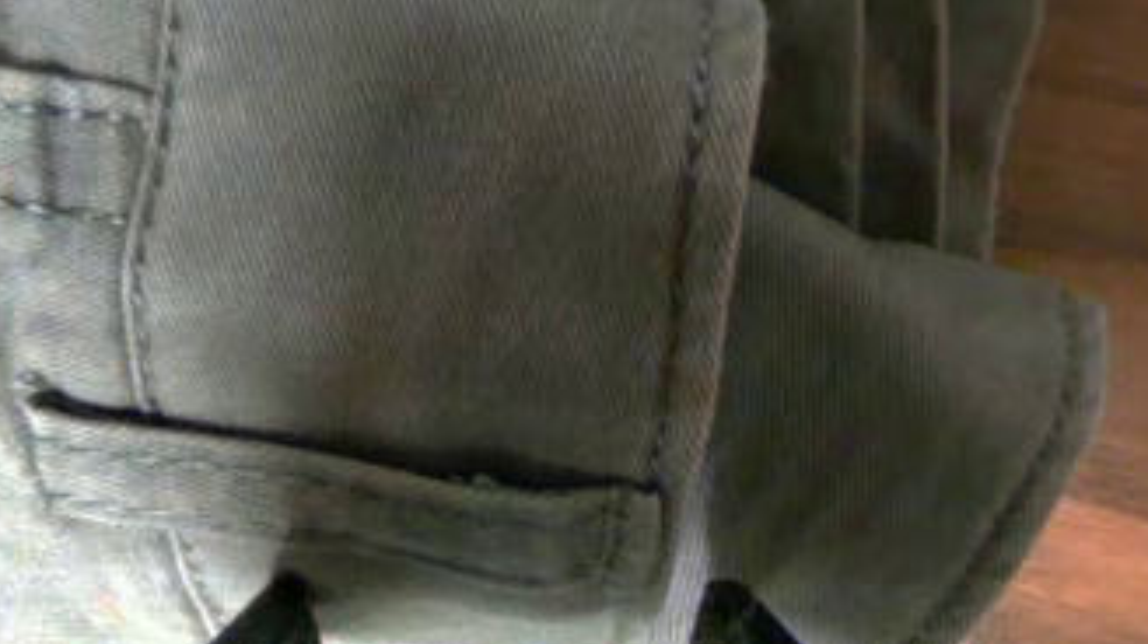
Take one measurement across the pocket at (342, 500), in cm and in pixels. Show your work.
Actual size ≈ 5.1 cm
Edge pixels: (30, 450), (659, 551)
Size in pixels = √((659 − 30)² + (551 − 450)²) = 637 px
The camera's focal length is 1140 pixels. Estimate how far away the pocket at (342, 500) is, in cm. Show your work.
Depth = focal length × actual size / size in pixels = 1140 × 5.1 / 637 = 9.1 cm
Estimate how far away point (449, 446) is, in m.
0.09
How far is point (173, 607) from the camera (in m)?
0.10
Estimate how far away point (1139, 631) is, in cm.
13.0
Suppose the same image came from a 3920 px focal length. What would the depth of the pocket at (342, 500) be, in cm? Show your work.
Depth = focal length × actual size / size in pixels = 3920 × 5.1 / 637 = 31.4 cm
